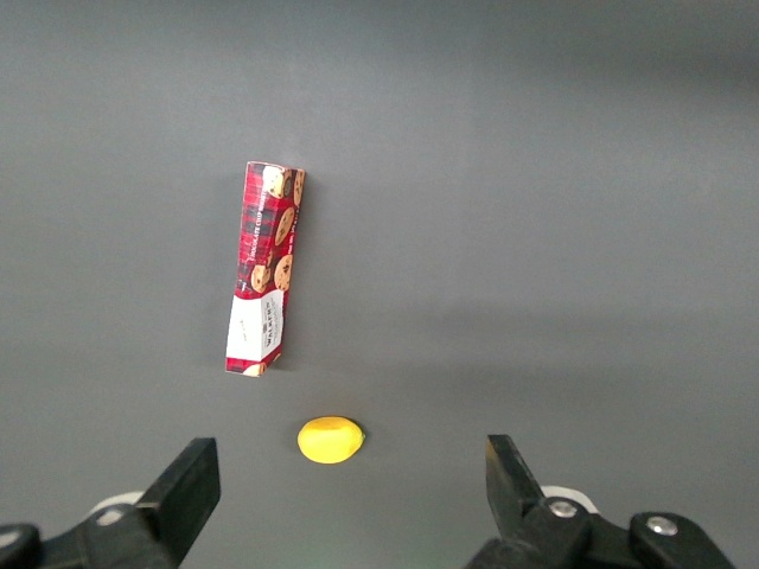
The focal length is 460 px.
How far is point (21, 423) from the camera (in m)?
0.604
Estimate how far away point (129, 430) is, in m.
0.608
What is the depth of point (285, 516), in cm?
63.7
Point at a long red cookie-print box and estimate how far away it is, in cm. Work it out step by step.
Position in the image: (273, 192)
Opposite edges: (249, 375), (276, 164)
Apparent span = sqrt((276 - 249)^2 + (375 - 164)^2) = 213 px
Actual span ≈ 23.1 cm
Distance from the camera = focal length * actual span / apparent span = 460 * 23.1 / 213 = 49.9 cm
